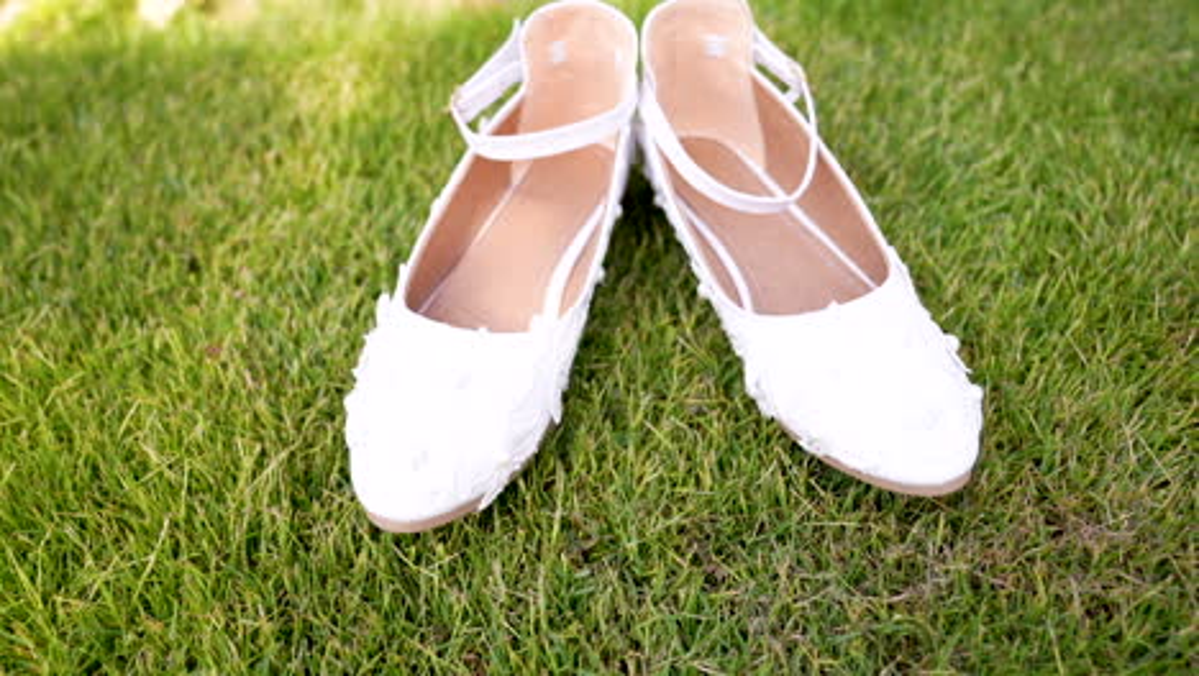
Tell me how far it is between the beige insole located at (767, 241) and the shoe sole located at (892, 485). Give it in cm. Round it. Don't use digits. Fifteen centimetres.
Of the shoe sole located at (892, 485) and the beige insole located at (767, 241), which one is farther from the camera? The beige insole.
depth of the ankle strap located at (534, 139)
Give it in cm. Round it. Don't use digits. Forty-nine centimetres.
